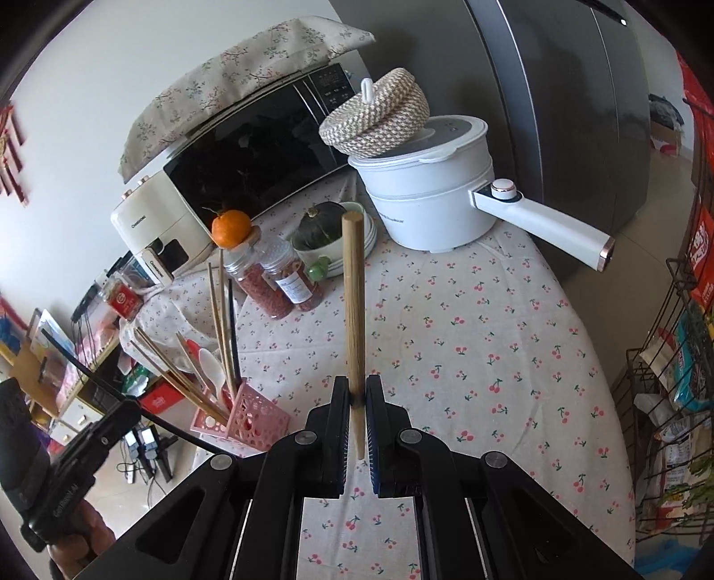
Q: Would you say the long handle located at <552, 225> or the spot at <160, 208> is farther from the camera?
Options: the long handle located at <552, 225> | the spot at <160, 208>
A: the spot at <160, 208>
Q: Would you say the pink perforated utensil holder located at <255, 420> or the spot at <510, 286> is farther from the camera?
Options: the pink perforated utensil holder located at <255, 420> | the spot at <510, 286>
A: the spot at <510, 286>
Q: Would you say the spot at <185, 270> or the cherry-print cloth located at <469, 357> is farther from the camera?
Options: the cherry-print cloth located at <469, 357> | the spot at <185, 270>
A: the spot at <185, 270>
Q: Would you say the spot at <164, 293> or the woven lid located at <375, 112> is farther from the camera?
Options: the woven lid located at <375, 112> | the spot at <164, 293>
A: the spot at <164, 293>
